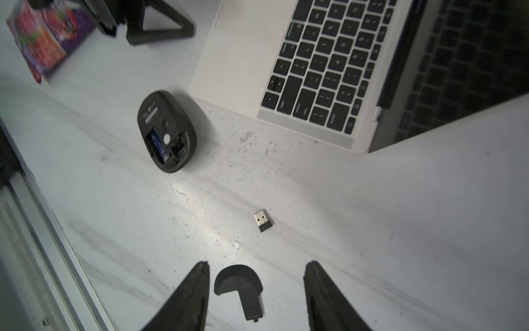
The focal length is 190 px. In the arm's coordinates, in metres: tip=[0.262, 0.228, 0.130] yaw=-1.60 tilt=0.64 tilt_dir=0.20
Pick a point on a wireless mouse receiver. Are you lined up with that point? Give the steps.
Wireless mouse receiver: at (263, 221)
Spot straight below the gripper: (275, 231)
Offset right in the image ~ -0.012 m
Offset up in the image ~ 0.011 m
Image right, in the arm's axes = (cos(yaw), sin(yaw)) = (cos(-1.60), sin(-1.60)) = (-0.029, -1.000)
Image up, in the arm's axes = (-sin(yaw), cos(yaw)) = (1.000, -0.029)
Move = offset right * image right + offset up * image up = -0.012 * (-0.029, -1.000) + 0.011 * (1.000, -0.029) = (0.011, 0.012) m
Target = tip + move = (0.262, 0.228) + (0.011, 0.012) = (0.273, 0.240) m
Distance to move = sqrt(0.011**2 + 0.012**2) = 0.016 m
Lined up (within 0.02 m)? 0.016 < 0.02, so yes
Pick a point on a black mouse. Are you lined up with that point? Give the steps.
Black mouse: at (167, 131)
Spot straight below the gripper: (275, 231)
Offset right in the image ~ -0.121 m
Offset up in the image ~ 0.105 m
Image right, in the arm's axes = (cos(yaw), sin(yaw)) = (cos(-1.60), sin(-1.60)) = (-0.029, -1.000)
Image up, in the arm's axes = (-sin(yaw), cos(yaw)) = (1.000, -0.029)
Move = offset right * image right + offset up * image up = -0.121 * (-0.029, -1.000) + 0.105 * (1.000, -0.029) = (0.109, 0.118) m
Target = tip + move = (0.262, 0.228) + (0.109, 0.118) = (0.371, 0.346) m
Distance to move = sqrt(0.109**2 + 0.118**2) = 0.161 m
Lined up (within 0.02 m)? 0.161 >= 0.02, so no
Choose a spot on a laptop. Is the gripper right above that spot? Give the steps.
Laptop: at (237, 57)
Spot straight below the gripper: (275, 231)
Offset right in the image ~ -0.046 m
Offset up in the image ~ 0.200 m
Image right, in the arm's axes = (cos(yaw), sin(yaw)) = (cos(-1.60), sin(-1.60)) = (-0.029, -1.000)
Image up, in the arm's axes = (-sin(yaw), cos(yaw)) = (1.000, -0.029)
Move = offset right * image right + offset up * image up = -0.046 * (-0.029, -1.000) + 0.200 * (1.000, -0.029) = (0.201, 0.040) m
Target = tip + move = (0.262, 0.228) + (0.201, 0.040) = (0.463, 0.268) m
Distance to move = sqrt(0.201**2 + 0.040**2) = 0.205 m
Lined up (within 0.02 m)? 0.205 >= 0.02, so no
